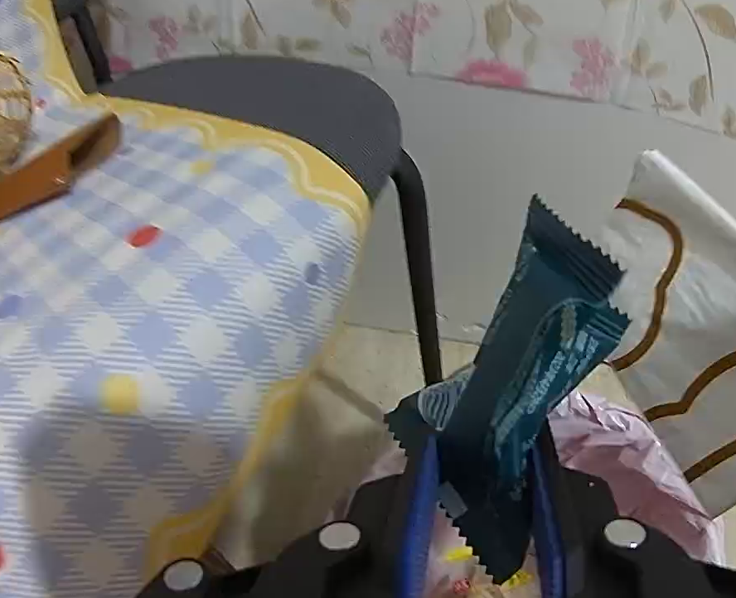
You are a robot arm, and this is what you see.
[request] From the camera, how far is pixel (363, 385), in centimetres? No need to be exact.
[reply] 73 centimetres.
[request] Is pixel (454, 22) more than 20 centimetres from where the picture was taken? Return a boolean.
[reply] True
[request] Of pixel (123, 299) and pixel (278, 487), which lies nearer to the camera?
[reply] Pixel (123, 299).
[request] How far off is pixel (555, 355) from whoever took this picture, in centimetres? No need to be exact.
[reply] 10 centimetres.
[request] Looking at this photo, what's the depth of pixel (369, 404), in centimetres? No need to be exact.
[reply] 71 centimetres.
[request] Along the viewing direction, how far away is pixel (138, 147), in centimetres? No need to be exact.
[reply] 28 centimetres.
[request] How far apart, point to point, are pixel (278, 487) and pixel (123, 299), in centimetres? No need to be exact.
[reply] 49 centimetres.
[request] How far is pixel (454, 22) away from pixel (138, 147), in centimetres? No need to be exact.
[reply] 34 centimetres.
